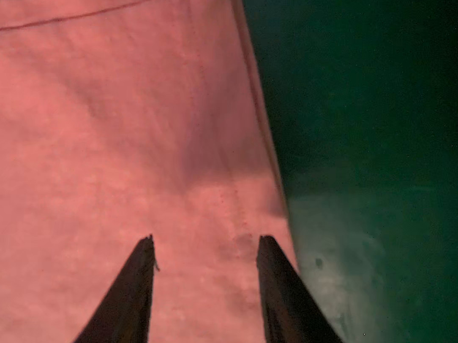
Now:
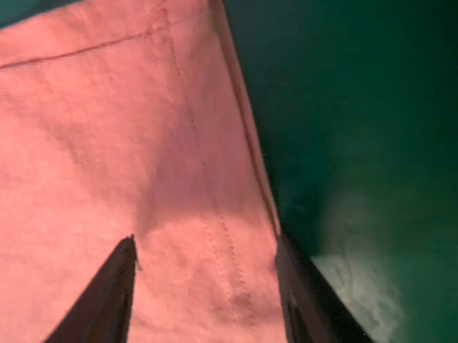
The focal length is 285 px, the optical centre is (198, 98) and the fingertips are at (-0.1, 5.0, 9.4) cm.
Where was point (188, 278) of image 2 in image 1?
[194, 223]
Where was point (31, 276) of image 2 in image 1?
[43, 227]
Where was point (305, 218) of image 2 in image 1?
[300, 166]
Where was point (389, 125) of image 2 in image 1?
[374, 82]
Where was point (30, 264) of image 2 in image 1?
[43, 215]
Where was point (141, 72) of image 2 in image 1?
[158, 31]
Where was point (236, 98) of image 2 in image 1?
[244, 55]
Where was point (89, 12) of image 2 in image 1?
out of view
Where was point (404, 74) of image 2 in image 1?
[388, 37]
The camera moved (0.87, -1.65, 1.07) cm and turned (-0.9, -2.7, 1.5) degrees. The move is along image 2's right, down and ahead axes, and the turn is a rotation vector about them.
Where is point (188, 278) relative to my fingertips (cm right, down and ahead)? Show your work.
Match in image 1: (194, 223)
Lens distortion: small
Without the rotation = (194, 223) rotated by (0.9, 2.7, -1.5) degrees = (211, 218)
Shift in y = 218 - 278 = -60 px
Pixels from centre = 218 - 98 = 120 px
Depth = (focal length * move down - pixels from centre * move ahead) / shift = (285 * (-1.65) - 120 * 1.07) / (-60) = (-470.25 - 128.4) / (-60) = -598.65 / (-60) = 10.0 cm
Right of the camera ≈ -0.4 cm
Down from the camera ≈ 5.9 cm
From the fingertips = (right, down, depth) - fingertips = (-0.4, 5.9, 10.0) - (-0.1, 5.0, 9.4) = (-0.3, 0.9, 0.6) cm
Between the fingers? maybe
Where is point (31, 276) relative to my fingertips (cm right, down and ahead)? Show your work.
Match in image 1: (43, 227)
Lens distortion: small
Without the rotation = (43, 227) rotated by (0.9, 2.7, -1.5) degrees = (64, 222)
Shift in y = 222 - 276 = -54 px
Pixels from centre = 222 - 98 = 124 px
Depth = (focal length * move down - pixels from centre * move ahead) / shift = (285 * (-1.65) - 124 * 1.07) / (-54) = (-470.25 - 132.68) / (-54) = -602.93 / (-54) = 11.2 cm
Right of the camera ≈ -6.6 cm
Down from the camera ≈ 6.6 cm
From the fingertips = (right, down, depth) - fingertips = (-6.6, 6.6, 11.2) - (-0.1, 5.0, 9.4) = (-6.5, 1.6, 1.8) cm
Between the fingers? no
